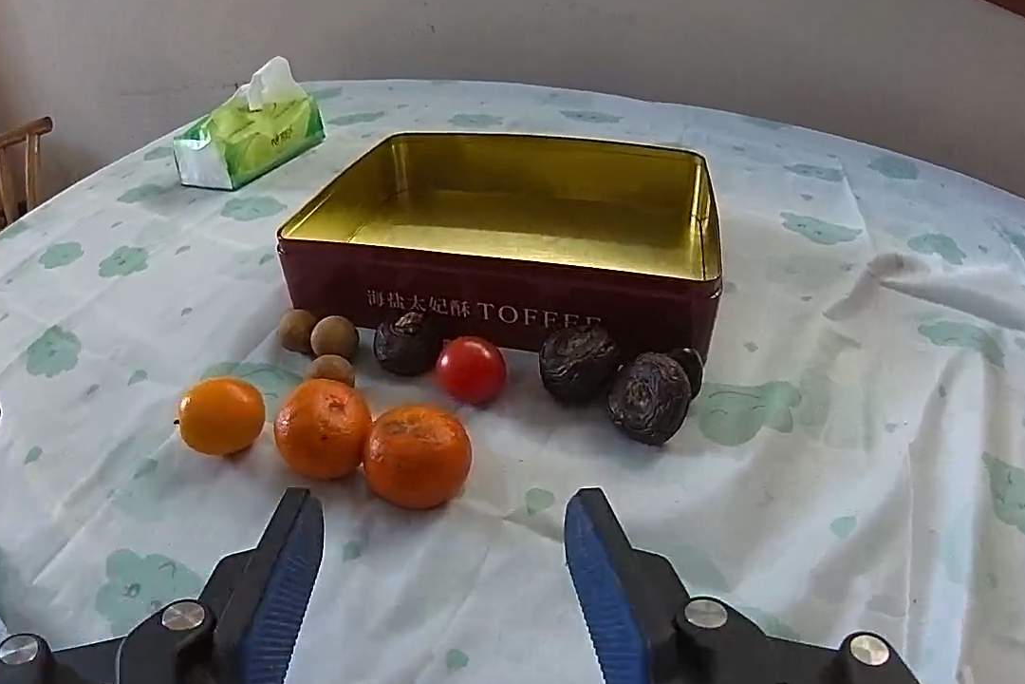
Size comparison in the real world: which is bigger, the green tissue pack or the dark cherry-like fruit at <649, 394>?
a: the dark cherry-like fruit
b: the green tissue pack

b

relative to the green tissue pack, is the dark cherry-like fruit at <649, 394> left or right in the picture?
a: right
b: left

a

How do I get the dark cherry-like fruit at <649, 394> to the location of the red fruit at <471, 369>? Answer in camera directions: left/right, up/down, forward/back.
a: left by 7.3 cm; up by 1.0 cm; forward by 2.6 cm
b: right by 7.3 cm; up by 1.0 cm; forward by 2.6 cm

a

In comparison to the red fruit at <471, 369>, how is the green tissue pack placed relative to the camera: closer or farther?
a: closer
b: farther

b

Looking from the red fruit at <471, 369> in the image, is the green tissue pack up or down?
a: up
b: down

a

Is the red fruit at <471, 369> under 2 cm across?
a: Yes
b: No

b

